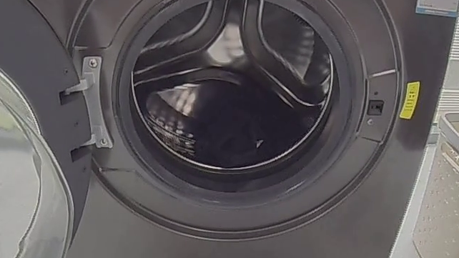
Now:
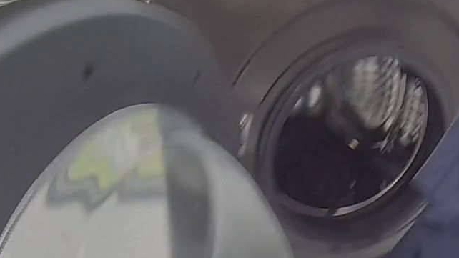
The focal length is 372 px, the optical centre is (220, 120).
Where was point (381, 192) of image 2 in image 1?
[290, 149]
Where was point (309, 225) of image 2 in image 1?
[189, 179]
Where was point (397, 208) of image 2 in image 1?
[291, 170]
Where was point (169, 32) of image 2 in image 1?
out of view
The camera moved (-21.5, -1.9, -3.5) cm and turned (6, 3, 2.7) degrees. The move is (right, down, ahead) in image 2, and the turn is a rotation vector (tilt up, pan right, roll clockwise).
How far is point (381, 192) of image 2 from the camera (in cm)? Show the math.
Match in image 1: (290, 149)
Lens distortion: too large to triangulate
Depth by eye ≈ 63.7 cm
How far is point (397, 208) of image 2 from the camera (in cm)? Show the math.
Match in image 1: (291, 170)
Lens distortion: too large to triangulate
Depth by eye ≈ 58.5 cm
